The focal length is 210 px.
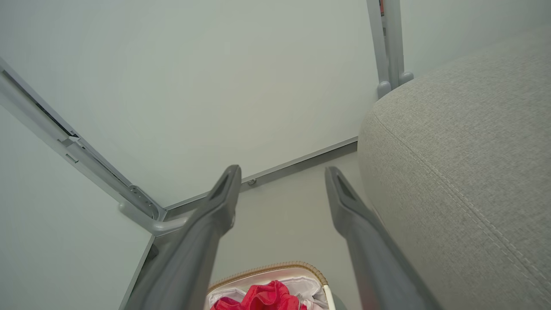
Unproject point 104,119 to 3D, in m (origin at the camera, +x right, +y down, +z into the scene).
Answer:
(-0.548, -0.114, 0.660)

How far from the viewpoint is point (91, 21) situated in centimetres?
50.3

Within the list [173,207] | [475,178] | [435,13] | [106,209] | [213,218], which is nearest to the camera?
[213,218]

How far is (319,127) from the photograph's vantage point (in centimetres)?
71.9

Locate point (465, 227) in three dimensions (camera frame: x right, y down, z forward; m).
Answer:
(0.186, 0.072, 0.199)

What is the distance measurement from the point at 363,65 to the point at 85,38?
2.493 feet

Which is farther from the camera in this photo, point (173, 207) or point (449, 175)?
point (173, 207)

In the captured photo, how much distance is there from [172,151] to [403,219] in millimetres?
717

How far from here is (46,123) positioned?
23.54 inches

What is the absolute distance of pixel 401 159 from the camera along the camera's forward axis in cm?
29.5

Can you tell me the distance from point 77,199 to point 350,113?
2.847 feet

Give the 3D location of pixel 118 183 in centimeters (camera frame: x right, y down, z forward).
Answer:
(-57.3, 10.7, 75.9)

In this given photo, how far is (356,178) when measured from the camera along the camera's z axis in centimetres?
70.4

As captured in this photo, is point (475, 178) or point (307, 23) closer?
point (475, 178)

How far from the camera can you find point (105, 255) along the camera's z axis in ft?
1.976

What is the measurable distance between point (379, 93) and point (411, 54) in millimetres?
137

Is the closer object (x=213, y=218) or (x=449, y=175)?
(x=213, y=218)

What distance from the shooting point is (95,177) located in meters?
0.655

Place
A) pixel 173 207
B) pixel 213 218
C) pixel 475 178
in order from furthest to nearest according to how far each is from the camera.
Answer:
pixel 173 207 → pixel 475 178 → pixel 213 218

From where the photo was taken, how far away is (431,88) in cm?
32.5

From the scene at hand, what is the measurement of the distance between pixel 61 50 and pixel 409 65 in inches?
38.66

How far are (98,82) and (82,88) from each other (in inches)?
2.18

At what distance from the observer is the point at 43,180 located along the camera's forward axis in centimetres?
52.0
